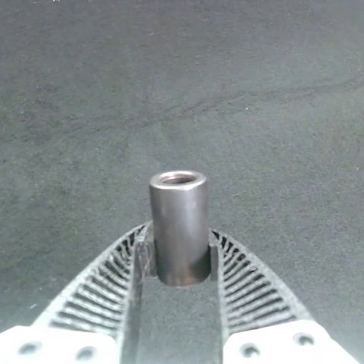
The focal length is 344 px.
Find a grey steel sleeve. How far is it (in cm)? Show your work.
Pixel: (177, 220)
Endpoints: (177, 170), (182, 285)
Span in the image = √((182 - 177)² + (285 - 170)²) = 115 px
Actual span ≈ 3.9 cm
Depth = focal length · actual span / span in the image = 344 · 3.9 / 115 = 11.7 cm
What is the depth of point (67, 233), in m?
0.210
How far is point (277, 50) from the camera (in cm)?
31.9
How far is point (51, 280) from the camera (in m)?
0.196
